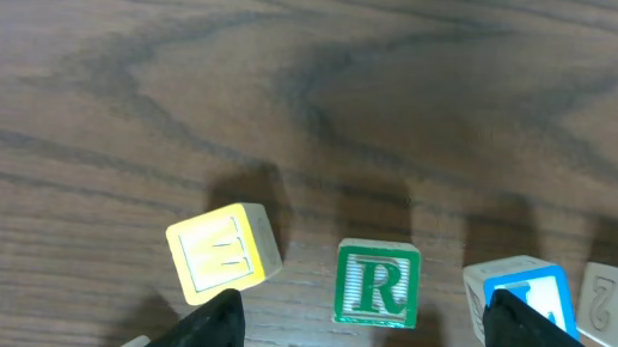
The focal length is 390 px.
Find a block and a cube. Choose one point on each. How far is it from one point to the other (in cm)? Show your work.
Block: at (224, 250), depth ≈ 14.0 cm
Cube: at (521, 274), depth ≈ 13.9 cm
Gap across the image ≈ 10.8 cm
Depth gap = 14.0 − 13.9 = 0.1 cm
Straight-line distance = √(gap across the image² + depth gap²) = √(10.8² + 0.1²) = 10.8 cm
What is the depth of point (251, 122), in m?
0.175
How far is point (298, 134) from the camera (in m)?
0.175
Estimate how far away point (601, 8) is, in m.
0.180
